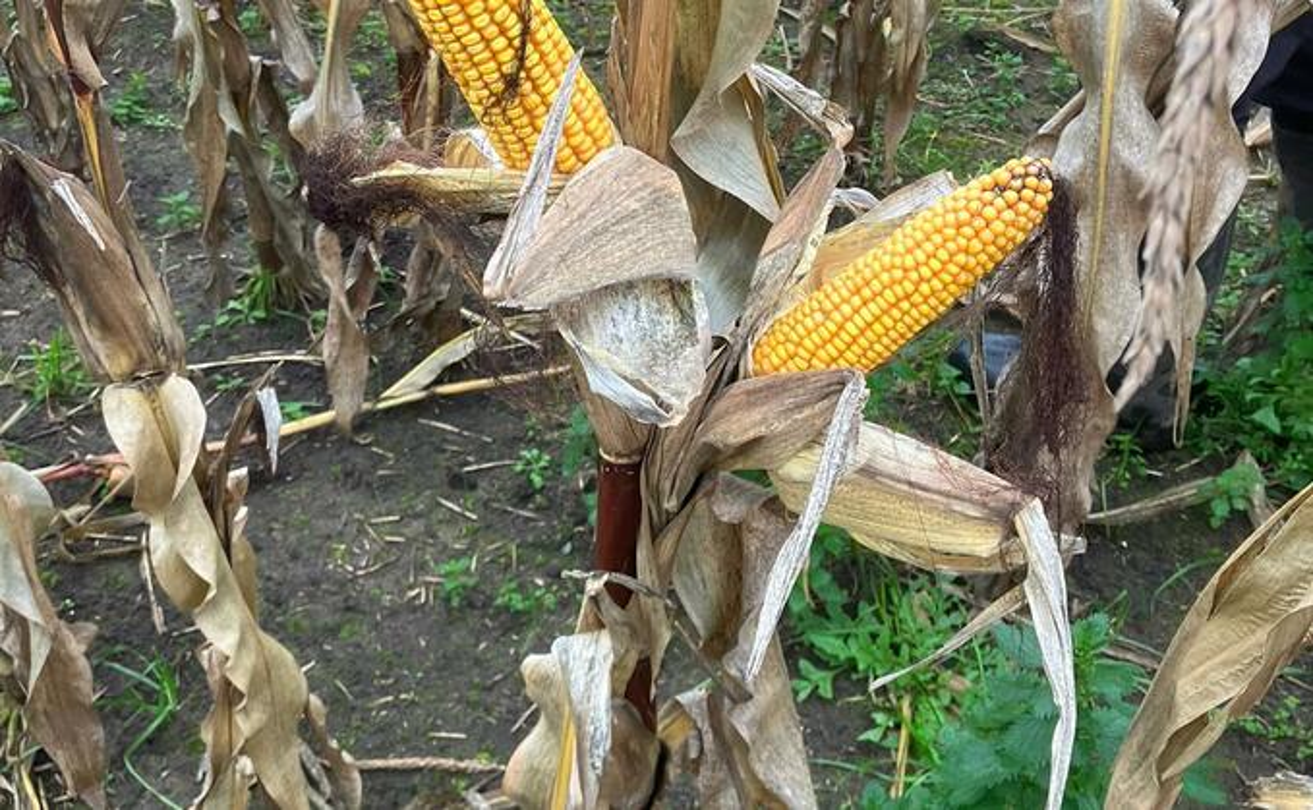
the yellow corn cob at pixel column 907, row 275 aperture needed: 42 mm.
